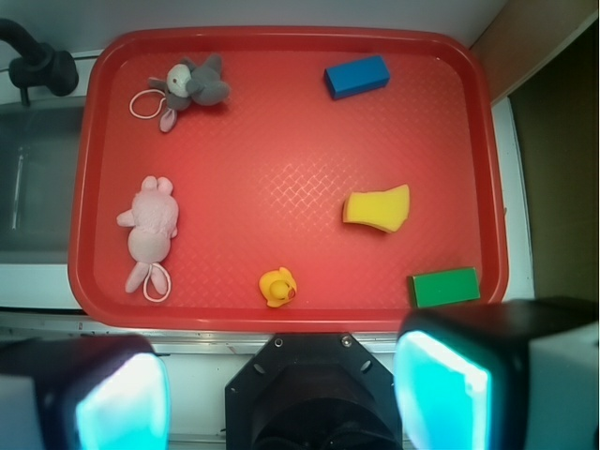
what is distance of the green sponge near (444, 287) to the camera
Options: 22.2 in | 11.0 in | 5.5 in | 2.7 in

11.0 in

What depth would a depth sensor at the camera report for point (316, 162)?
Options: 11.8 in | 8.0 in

11.8 in

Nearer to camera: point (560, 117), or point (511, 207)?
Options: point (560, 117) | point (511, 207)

point (560, 117)

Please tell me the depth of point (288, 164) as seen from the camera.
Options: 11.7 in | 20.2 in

11.7 in

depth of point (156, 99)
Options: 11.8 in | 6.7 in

11.8 in

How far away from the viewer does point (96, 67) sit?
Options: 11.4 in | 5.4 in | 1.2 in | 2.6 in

11.4 in

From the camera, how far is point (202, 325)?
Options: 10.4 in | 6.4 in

10.4 in

